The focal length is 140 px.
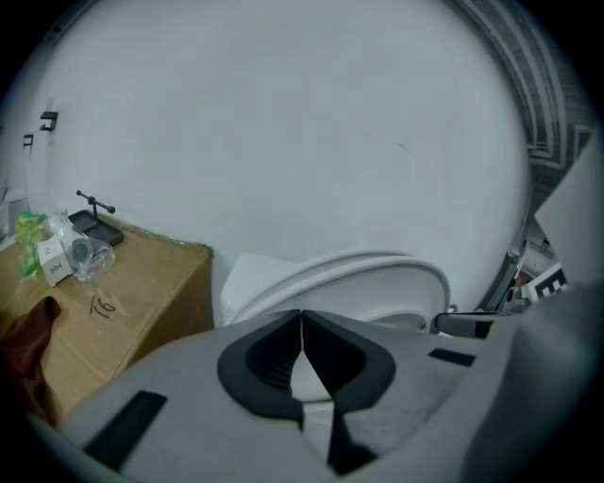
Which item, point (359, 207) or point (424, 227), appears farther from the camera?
point (424, 227)

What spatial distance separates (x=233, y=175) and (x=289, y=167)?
0.118 meters

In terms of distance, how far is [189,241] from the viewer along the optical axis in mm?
305

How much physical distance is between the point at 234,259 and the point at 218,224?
0.319ft

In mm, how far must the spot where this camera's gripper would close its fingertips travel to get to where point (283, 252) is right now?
238

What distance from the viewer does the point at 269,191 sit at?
289mm

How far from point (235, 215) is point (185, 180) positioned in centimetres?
14.4

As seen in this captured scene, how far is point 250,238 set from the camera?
32.3cm

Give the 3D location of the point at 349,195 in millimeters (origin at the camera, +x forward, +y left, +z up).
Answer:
(311, -113, 106)

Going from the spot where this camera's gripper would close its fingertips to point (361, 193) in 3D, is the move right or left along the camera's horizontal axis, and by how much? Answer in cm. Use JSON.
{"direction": "right", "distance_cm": 13.6}

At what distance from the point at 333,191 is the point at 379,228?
16.5 cm

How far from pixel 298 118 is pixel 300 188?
0.489 ft

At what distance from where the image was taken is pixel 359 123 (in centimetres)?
25.1

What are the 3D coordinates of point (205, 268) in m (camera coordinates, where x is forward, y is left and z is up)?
(0.296, 0.223, -0.063)

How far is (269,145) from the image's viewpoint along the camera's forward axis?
0.254 meters

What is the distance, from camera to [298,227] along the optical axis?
32.5cm

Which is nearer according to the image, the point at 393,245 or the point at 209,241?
the point at 209,241

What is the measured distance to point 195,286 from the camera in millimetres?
255

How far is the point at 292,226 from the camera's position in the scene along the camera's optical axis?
12.71 inches

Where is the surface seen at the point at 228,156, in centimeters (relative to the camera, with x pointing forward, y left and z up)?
(25.1, 14.8, 17.7)

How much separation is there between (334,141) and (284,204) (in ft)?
0.576

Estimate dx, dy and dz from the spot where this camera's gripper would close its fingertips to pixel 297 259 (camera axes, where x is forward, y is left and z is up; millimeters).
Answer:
(244, 15, 8)

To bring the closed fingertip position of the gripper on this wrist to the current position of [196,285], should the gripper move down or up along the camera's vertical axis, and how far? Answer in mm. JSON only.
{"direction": "down", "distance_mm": 40}

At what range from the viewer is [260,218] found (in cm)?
30.9

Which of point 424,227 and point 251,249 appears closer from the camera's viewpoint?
point 251,249
